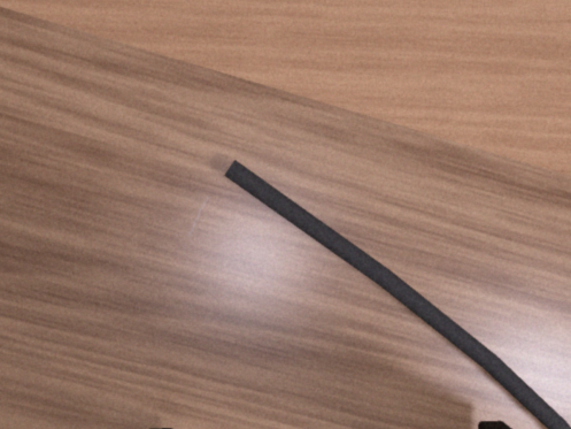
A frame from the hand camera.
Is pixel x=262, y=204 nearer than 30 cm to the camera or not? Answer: yes
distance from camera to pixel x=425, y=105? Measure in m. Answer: ~0.147 m
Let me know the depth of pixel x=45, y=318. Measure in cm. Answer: ~13.2 cm
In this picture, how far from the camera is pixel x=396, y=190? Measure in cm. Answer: ~14.5 cm
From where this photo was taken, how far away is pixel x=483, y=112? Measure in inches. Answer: ~5.9 in
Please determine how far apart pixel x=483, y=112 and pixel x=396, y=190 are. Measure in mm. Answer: ~40 mm
